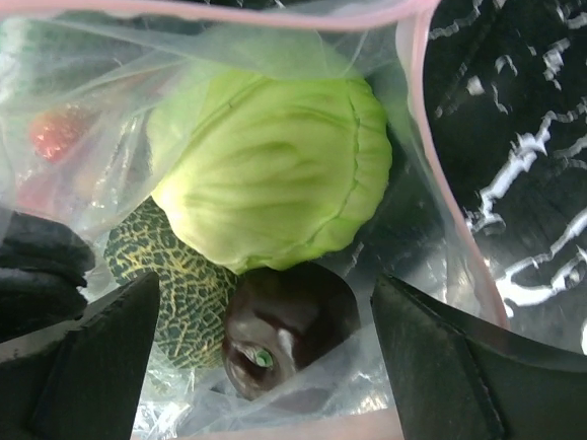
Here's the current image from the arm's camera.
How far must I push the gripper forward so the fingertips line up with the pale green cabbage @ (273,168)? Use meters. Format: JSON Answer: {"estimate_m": 0.039}
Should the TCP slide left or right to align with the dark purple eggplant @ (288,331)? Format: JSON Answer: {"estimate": "right"}
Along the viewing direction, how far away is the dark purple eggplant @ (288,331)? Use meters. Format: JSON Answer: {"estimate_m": 0.165}
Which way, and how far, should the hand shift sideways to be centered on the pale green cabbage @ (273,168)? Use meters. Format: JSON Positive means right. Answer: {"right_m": 0.005}
